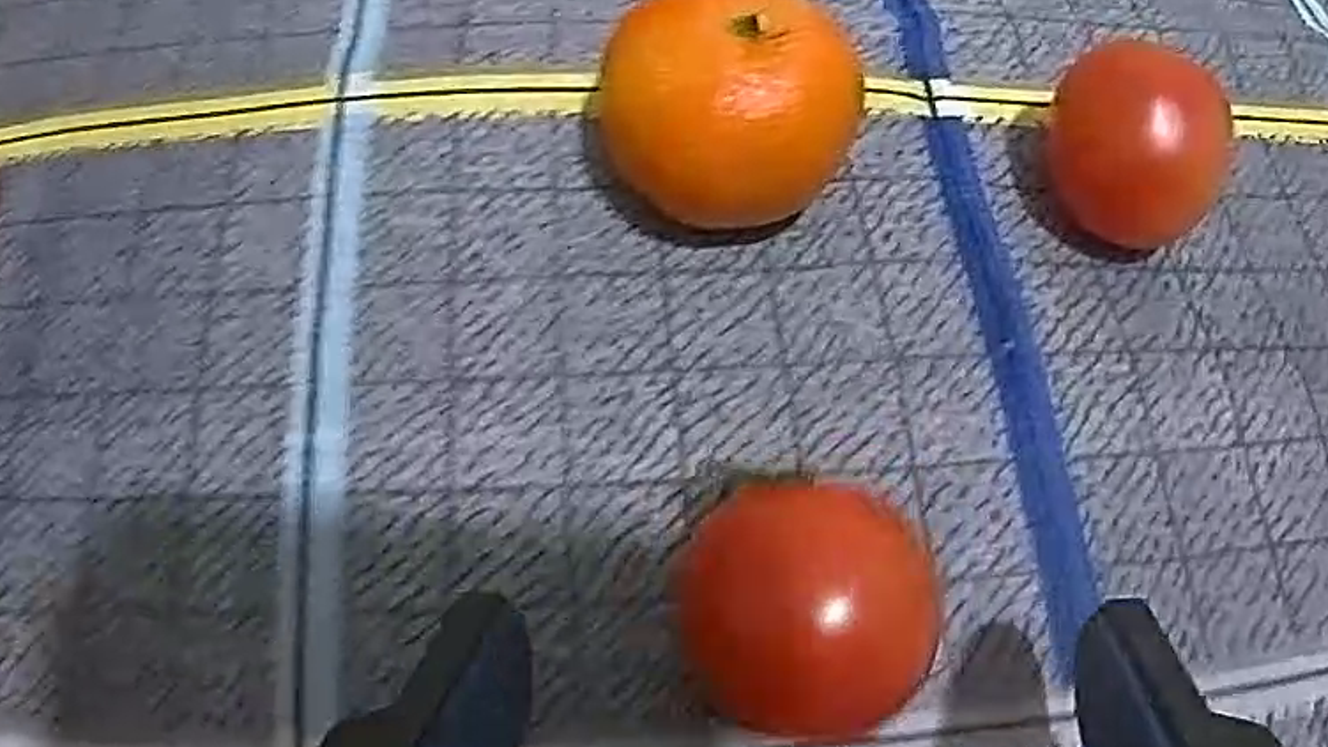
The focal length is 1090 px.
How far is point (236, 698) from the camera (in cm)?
11.9
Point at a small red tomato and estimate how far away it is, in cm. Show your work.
Pixel: (809, 597)
Edges: (676, 609), (939, 609)
Size in pixels = 939 - 676 = 263 px
Real size: about 2.9 cm
Distance from the camera = focal length * real size / size in pixels = 1090 * 2.9 / 263 = 12.0 cm
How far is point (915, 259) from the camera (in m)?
0.170
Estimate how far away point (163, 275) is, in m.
0.149
